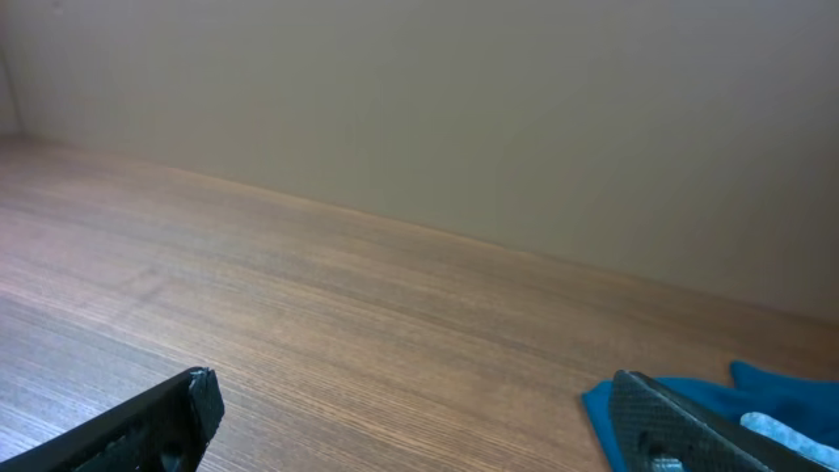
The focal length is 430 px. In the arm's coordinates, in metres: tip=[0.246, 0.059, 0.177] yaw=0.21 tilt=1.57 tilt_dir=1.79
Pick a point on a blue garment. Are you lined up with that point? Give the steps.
Blue garment: at (796, 400)
Going straight down, the gripper lands: below the image
Gap right in the image ≈ 0.356 m
Gap up in the image ≈ 0.208 m
Image right, in the arm's axes = (cos(yaw), sin(yaw)) = (cos(0.21), sin(0.21)) = (0.978, 0.208)
Image up, in the arm's axes = (-sin(yaw), cos(yaw)) = (-0.208, 0.978)
Move = gap right * image right + gap up * image up = 0.356 * (0.978, 0.208) + 0.208 * (-0.208, 0.978) = (0.305, 0.277) m
Goal = tip + move = (0.246, 0.059) + (0.305, 0.277) = (0.551, 0.336) m
Length of the move = sqrt(0.305^2 + 0.277^2) = 0.412 m
Lined up (within 0.02 m)? 0.412 >= 0.02, so no
